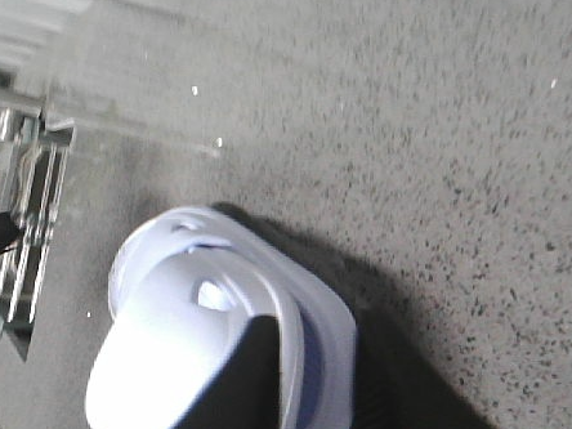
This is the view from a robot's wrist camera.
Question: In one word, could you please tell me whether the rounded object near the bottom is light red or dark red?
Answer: White

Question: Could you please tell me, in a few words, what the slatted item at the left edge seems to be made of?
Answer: Shiny metal, it seems

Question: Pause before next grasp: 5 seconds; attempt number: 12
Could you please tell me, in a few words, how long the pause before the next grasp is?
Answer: 5 seconds

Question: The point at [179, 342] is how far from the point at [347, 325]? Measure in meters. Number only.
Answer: 0.075

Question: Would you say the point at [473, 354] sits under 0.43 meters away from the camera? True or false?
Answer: true

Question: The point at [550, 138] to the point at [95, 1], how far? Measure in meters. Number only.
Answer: 0.858

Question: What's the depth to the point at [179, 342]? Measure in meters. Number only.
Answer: 0.246

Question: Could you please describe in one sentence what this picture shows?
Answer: A smooth, rounded white object with a raised rim rests on a speckled grey surface, with a slatted metallic item at the left edge and a blurry dark shape at the bottom.

